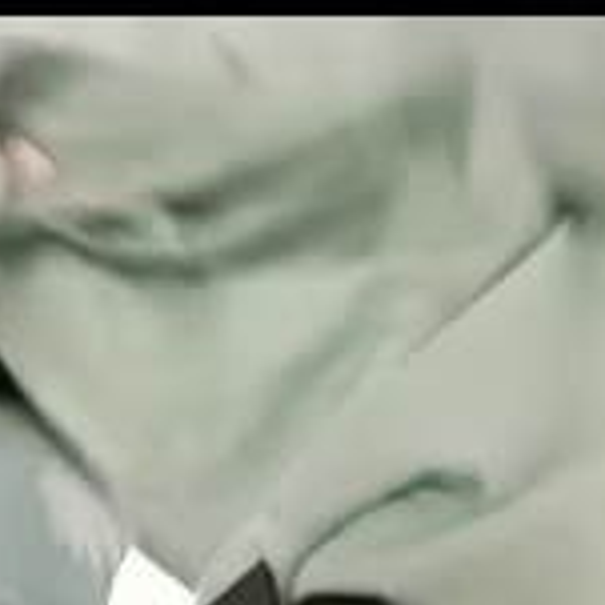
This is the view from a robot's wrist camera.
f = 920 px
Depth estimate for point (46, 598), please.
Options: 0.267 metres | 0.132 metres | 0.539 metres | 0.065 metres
0.539 metres
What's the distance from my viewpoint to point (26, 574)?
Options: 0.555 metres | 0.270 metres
0.555 metres
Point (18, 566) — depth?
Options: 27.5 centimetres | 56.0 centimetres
56.0 centimetres
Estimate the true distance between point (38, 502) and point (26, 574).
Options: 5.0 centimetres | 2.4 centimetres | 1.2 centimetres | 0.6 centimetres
5.0 centimetres
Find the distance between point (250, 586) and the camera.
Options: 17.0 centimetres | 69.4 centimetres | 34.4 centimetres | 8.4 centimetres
17.0 centimetres
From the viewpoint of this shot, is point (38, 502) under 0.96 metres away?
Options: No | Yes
Yes
